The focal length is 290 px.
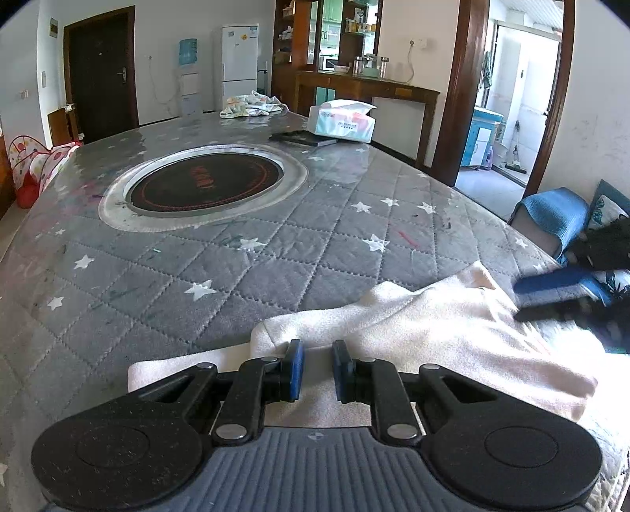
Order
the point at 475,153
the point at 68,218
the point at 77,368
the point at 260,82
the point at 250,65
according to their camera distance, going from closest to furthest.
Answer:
the point at 77,368
the point at 68,218
the point at 475,153
the point at 250,65
the point at 260,82

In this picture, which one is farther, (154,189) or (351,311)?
(154,189)

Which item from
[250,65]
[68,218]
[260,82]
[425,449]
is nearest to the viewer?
[425,449]

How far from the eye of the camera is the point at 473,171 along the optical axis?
2.72m

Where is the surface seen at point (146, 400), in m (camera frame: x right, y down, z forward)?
(-0.049, 0.036, 0.068)

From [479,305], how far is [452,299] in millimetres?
24

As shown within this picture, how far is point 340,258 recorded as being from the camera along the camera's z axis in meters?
0.26

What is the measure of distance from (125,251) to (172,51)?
169.87 inches

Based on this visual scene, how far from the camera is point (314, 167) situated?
43.4cm

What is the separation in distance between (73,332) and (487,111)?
3285 millimetres

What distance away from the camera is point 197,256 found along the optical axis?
25.2 centimetres

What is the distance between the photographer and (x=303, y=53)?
320.8 cm

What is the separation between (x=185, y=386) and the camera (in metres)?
0.08

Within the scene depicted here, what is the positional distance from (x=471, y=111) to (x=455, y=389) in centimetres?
246.3

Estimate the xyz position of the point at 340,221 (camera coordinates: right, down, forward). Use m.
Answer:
(0.025, -0.059, 0.312)

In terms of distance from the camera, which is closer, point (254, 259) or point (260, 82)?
point (254, 259)

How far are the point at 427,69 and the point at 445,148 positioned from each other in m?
0.67

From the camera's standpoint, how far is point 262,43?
3194mm

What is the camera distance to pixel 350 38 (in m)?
2.33

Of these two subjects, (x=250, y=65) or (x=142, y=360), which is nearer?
(x=142, y=360)

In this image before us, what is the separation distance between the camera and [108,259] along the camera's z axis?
0.24 meters

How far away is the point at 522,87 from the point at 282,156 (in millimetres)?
4153

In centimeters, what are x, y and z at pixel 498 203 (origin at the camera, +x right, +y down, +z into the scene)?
(159.7, -63.9, 216.4)
